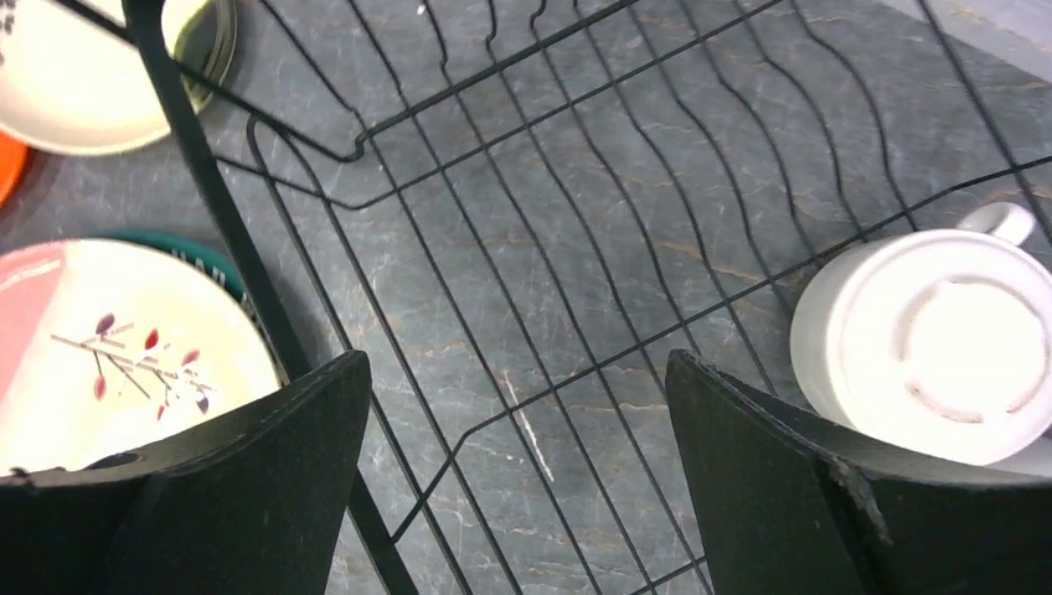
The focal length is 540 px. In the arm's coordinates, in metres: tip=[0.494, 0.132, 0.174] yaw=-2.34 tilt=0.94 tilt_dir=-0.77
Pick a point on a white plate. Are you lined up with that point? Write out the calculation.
White plate: pixel (133, 350)
Where the gripper would land if it went straight down: (523, 343)
Gap right in the picture ≈ -0.212 m
Gap up in the picture ≈ -0.002 m
Picture right, in the arm's axes = (cos(yaw), sin(yaw)) = (cos(-2.34), sin(-2.34)) = (-0.696, -0.718)
Picture up, in the arm's axes = (-sin(yaw), cos(yaw)) = (0.718, -0.696)
Move = gap right × picture right + gap up × picture up = -0.212 × (-0.696, -0.718) + (-0.002) × (0.718, -0.696) = (0.146, 0.154) m
Target = tip + move = (0.494, 0.132) + (0.146, 0.154) = (0.640, 0.286) m
Distance to move = √(0.146² + 0.154²) = 0.212 m
Lined up (within 0.02 m)? 0.212 ≥ 0.02, so no
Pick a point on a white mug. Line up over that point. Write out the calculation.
White mug: pixel (922, 331)
Where the gripper would land if it went straight down: (523, 343)
Gap right in the picture ≈ 0.174 m
Gap up in the picture ≈ 0.007 m
Picture right, in the arm's axes = (cos(yaw), sin(yaw)) = (cos(-2.34), sin(-2.34)) = (-0.696, -0.718)
Picture up, in the arm's axes = (-sin(yaw), cos(yaw)) = (0.718, -0.696)
Move = gap right × picture right + gap up × picture up = 0.174 × (-0.696, -0.718) + 0.007 × (0.718, -0.696) = (-0.116, -0.130) m
Target = tip + move = (0.494, 0.132) + (-0.116, -0.130) = (0.378, 0.002) m
Distance to move = √((-0.116)² + (-0.130)²) = 0.174 m
Lined up to begin with (within 0.02 m)? 0.174 ≥ 0.02, so no
